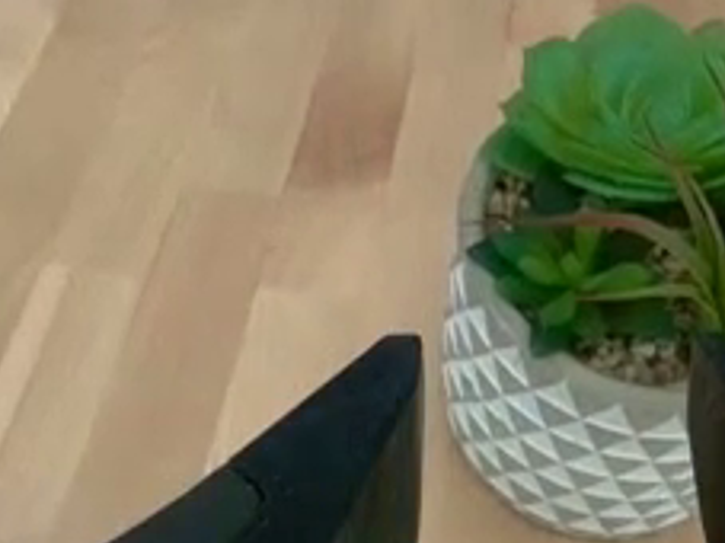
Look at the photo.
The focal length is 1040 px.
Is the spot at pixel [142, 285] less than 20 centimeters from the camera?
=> No.
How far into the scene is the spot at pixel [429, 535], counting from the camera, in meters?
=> 0.40 meters.
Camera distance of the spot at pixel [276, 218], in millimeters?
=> 485 millimeters.
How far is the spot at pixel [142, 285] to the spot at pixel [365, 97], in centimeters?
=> 15 centimeters.
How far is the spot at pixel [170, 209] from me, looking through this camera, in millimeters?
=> 488 millimeters.
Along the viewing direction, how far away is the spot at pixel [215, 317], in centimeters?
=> 46 centimeters.
